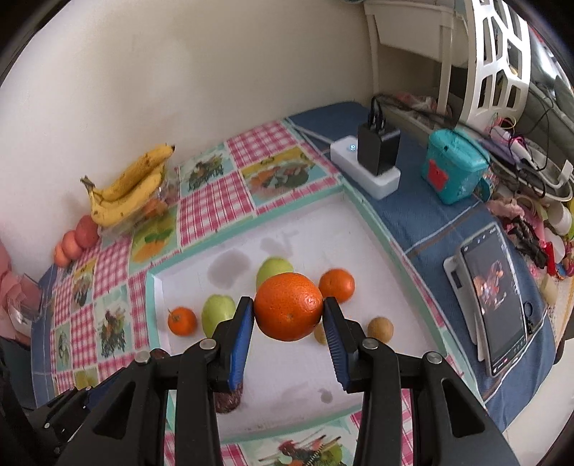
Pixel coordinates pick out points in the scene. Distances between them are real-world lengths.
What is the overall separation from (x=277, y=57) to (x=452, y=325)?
52.6cm

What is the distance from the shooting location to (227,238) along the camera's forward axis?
26.7cm

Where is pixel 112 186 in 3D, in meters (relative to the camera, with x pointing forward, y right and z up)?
(0.304, -0.322, 0.112)

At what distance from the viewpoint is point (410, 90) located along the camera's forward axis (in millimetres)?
427

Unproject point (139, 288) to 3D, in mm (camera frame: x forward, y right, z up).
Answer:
(283, -229, -66)

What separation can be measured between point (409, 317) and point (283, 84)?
0.474 metres

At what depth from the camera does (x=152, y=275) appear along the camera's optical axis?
26.1 centimetres

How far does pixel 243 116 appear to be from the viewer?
1.336 feet

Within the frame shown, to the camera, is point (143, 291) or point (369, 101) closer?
point (143, 291)

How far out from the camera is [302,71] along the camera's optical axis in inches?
14.21

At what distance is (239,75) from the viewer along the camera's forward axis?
1.092 ft

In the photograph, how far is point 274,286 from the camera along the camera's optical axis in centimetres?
11.2

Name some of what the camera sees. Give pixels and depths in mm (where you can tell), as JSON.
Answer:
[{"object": "lit screen", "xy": [498, 297]}, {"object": "black charger block", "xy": [377, 149], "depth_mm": 223}, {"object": "white lattice-pattern plastic basket", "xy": [498, 61]}, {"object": "orange", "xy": [289, 305], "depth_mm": 106}, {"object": "plain blue cloth", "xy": [423, 219], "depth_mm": 244}, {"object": "cream painted wall", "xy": [179, 79], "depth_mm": 293}]

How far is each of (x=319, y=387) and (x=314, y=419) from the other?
0.036 m

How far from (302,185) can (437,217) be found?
192 mm

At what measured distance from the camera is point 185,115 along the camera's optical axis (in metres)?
0.358

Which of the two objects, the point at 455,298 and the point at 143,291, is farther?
the point at 143,291

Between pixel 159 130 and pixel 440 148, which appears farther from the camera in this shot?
pixel 159 130
